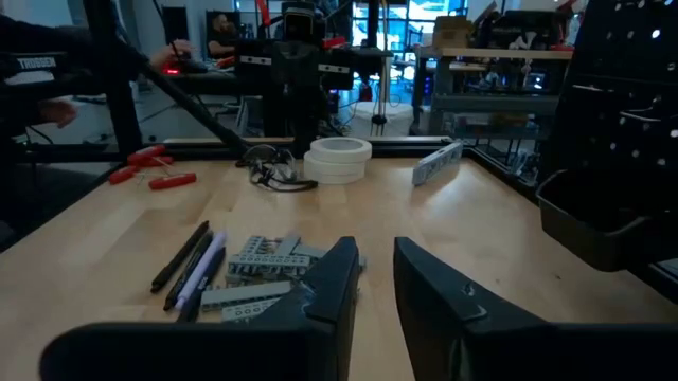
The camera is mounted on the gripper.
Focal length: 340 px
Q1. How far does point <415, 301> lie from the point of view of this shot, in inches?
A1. I'd say 3.4 in.

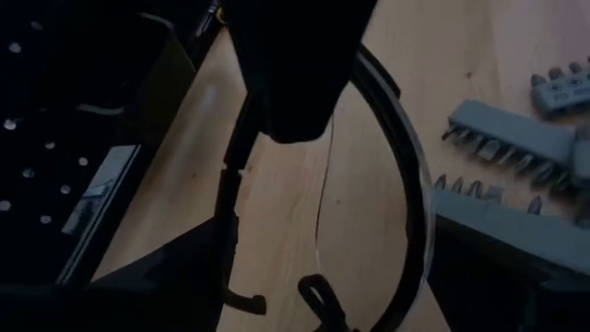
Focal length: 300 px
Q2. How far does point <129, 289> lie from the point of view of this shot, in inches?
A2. I'd say 1.9 in.

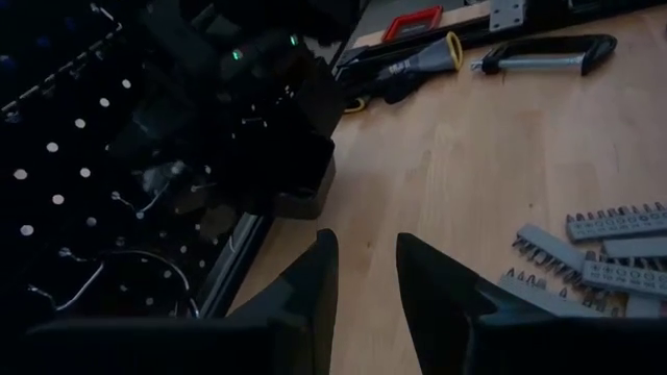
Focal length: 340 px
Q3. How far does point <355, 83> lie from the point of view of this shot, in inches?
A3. I'd say 24.4 in.

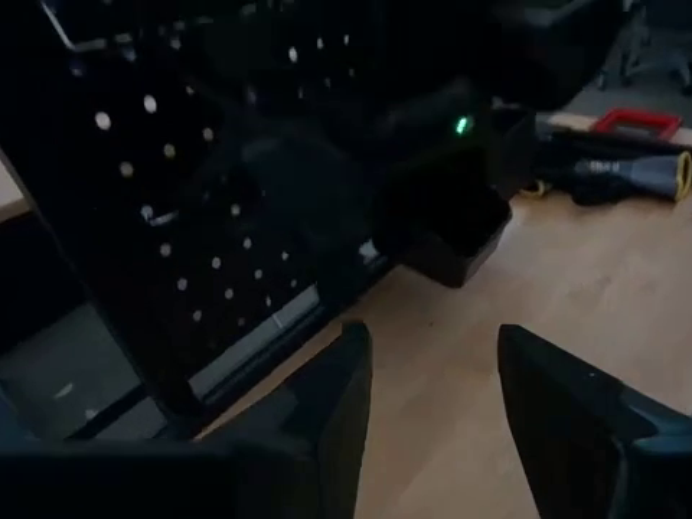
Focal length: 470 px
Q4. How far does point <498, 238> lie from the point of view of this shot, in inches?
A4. I'd say 16.2 in.

